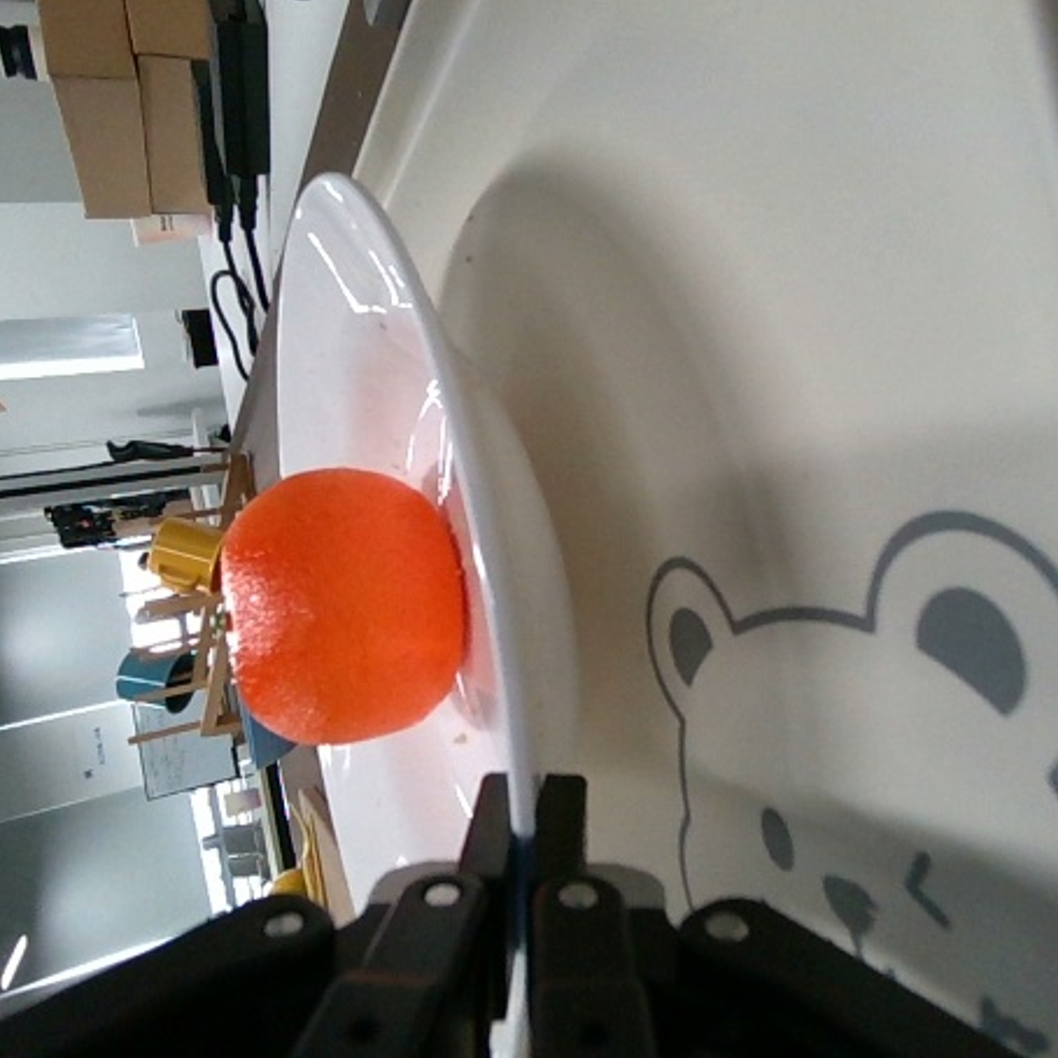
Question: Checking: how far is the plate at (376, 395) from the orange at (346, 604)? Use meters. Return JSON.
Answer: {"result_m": 0.067}

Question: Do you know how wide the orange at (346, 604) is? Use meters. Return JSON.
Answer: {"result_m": 0.055}

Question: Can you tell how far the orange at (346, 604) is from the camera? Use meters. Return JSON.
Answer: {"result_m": 0.209}

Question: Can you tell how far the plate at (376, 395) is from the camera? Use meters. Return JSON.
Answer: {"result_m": 0.250}

